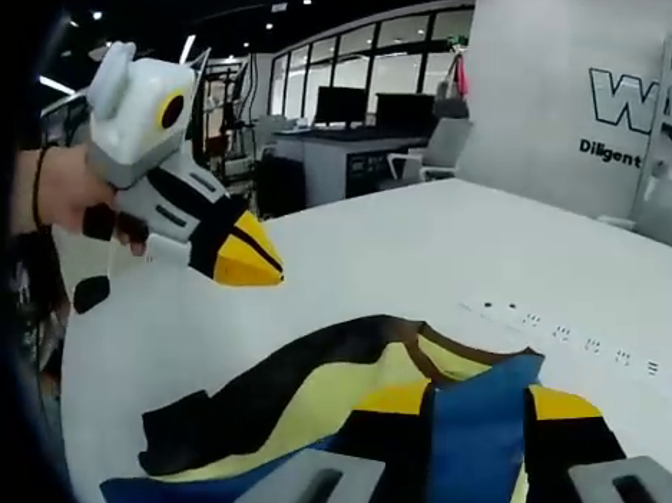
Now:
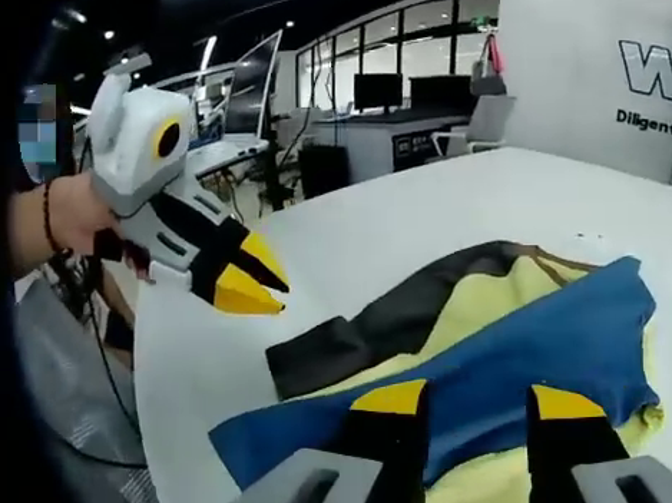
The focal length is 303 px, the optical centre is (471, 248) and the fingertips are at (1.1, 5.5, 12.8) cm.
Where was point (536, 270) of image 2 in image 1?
[405, 363]
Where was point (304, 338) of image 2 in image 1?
[172, 409]
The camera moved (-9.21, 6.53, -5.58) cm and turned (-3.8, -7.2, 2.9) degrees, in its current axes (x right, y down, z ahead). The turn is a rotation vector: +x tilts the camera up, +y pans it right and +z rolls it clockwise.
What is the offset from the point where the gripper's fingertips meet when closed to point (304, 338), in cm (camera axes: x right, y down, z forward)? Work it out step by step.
Same point in image 1: (172, 409)
Lens distortion: too large to triangulate
Depth ~ 23.2 cm
Right of the camera ~ -14.9 cm
Down from the camera ~ 8.0 cm
Offset = (right, down, depth) - fingertips = (-14.9, 8.0, 23.2) - (1.1, 5.5, 12.8) = (-16.0, 2.5, 10.4) cm
If I closed now, would that point be between the fingertips? no
